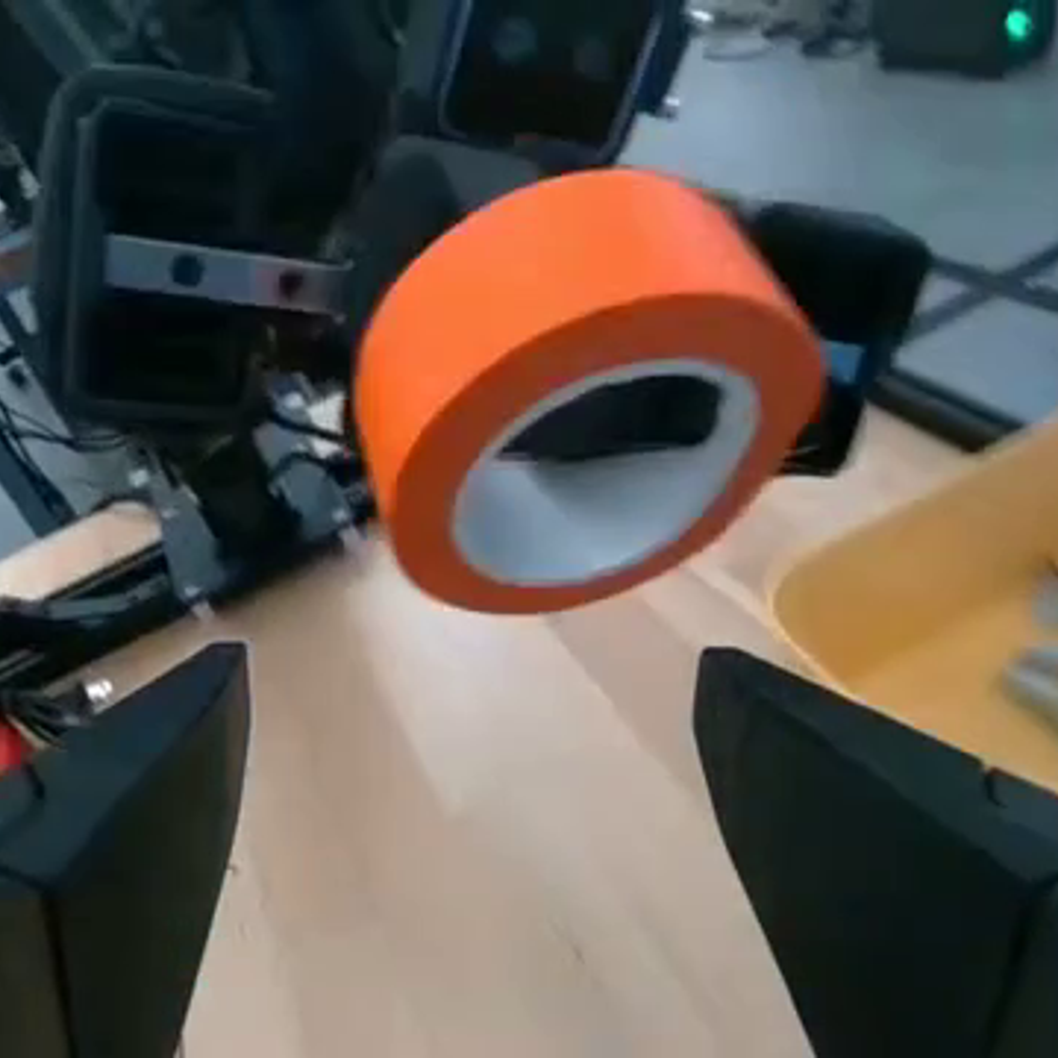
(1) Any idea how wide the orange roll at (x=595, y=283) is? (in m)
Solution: roughly 0.056 meters
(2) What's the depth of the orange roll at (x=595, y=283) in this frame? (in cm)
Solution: roughly 11.1 centimeters
